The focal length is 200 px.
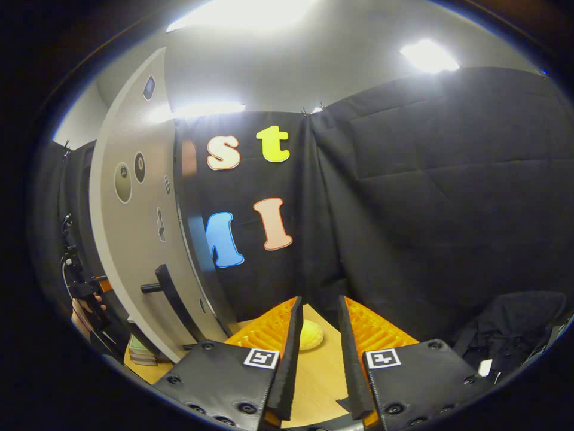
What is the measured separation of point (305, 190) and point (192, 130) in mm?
761

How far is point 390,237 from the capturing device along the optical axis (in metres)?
0.79

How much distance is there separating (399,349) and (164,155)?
46.0cm

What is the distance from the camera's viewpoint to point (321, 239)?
1.01 meters

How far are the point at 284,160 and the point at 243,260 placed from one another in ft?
2.16

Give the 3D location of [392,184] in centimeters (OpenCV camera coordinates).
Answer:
(46.4, -16.4, 74.3)

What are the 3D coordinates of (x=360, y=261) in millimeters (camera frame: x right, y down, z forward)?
(361, 263, 866)

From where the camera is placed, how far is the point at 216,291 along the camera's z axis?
563 mm

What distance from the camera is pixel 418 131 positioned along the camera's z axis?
2.063 feet

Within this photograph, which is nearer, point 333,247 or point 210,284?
point 210,284

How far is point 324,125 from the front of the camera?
40.03 inches

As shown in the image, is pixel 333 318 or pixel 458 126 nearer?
pixel 458 126

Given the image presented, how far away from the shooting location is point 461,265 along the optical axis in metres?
0.54

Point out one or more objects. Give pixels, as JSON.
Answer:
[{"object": "white door", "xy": [134, 251]}]

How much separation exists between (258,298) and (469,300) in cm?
109.1

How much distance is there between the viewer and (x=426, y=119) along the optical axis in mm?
591

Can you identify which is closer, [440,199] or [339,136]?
[440,199]

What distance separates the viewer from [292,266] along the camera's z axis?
1.00m
